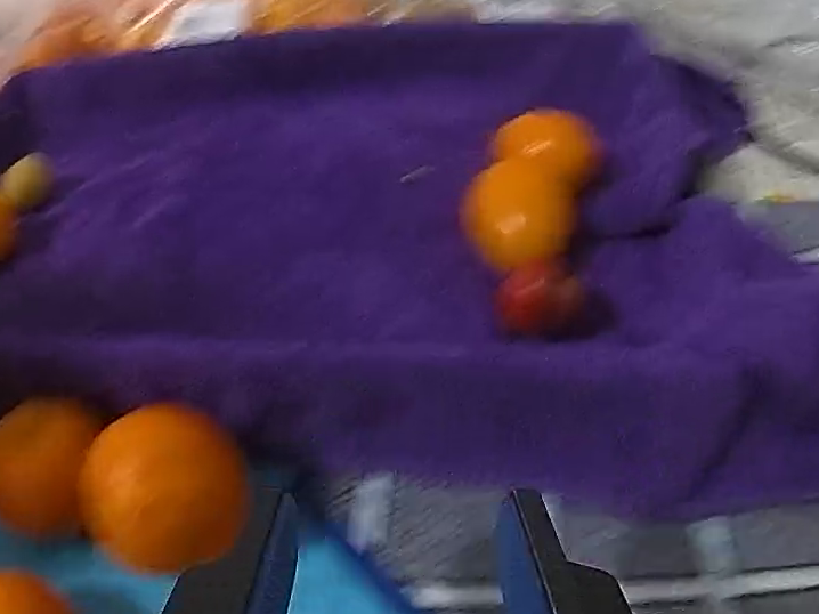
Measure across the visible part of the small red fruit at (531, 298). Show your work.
Actual size: about 2.5 cm
Edges: (496, 298), (584, 298)
Apparent size = 584 - 496 = 88 px
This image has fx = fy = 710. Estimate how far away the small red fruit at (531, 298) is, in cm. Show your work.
Depth = focal length * actual size / apparent size = 710 * 2.5 / 88 = 20.2 cm
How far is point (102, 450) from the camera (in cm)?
15.3
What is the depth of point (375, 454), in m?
0.175
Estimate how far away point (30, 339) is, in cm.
18.0
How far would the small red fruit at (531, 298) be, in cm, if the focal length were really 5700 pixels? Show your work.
Depth = focal length * actual size / apparent size = 5700 * 2.5 / 88 = 161.9 cm
